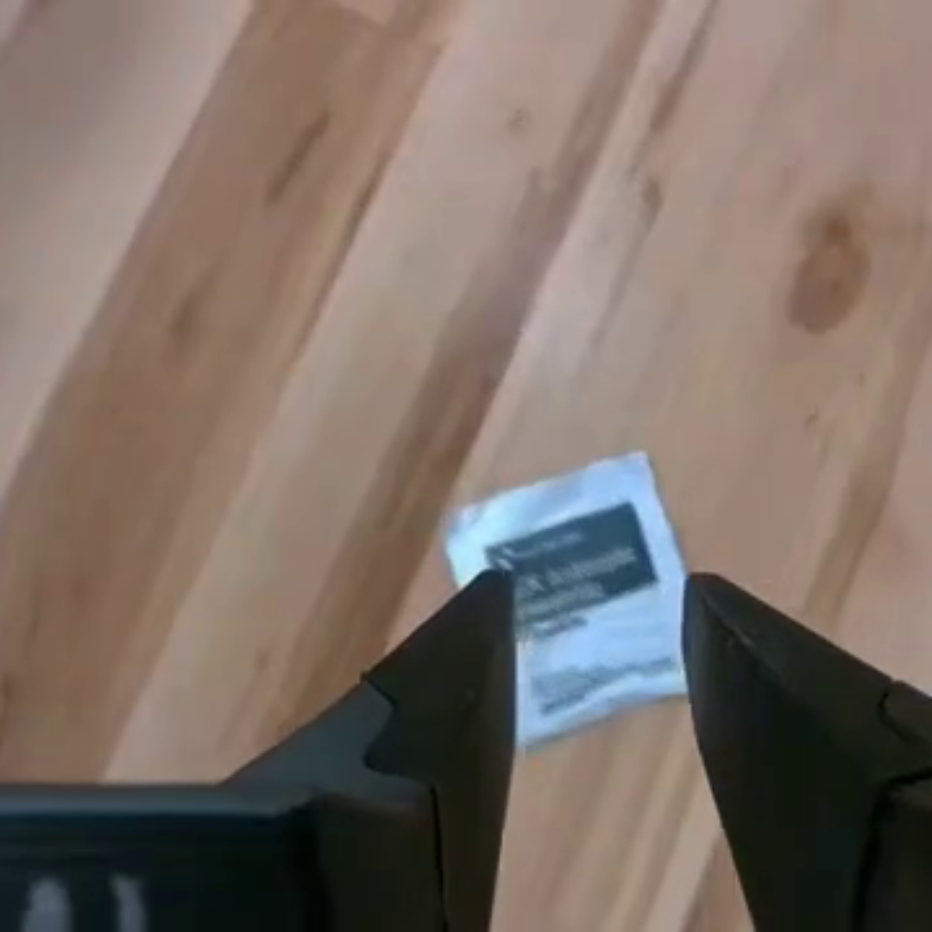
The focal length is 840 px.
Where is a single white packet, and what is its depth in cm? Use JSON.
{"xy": [573, 594], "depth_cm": 19.5}
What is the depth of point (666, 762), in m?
0.196
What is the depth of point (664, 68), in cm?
20.9
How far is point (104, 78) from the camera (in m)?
0.186
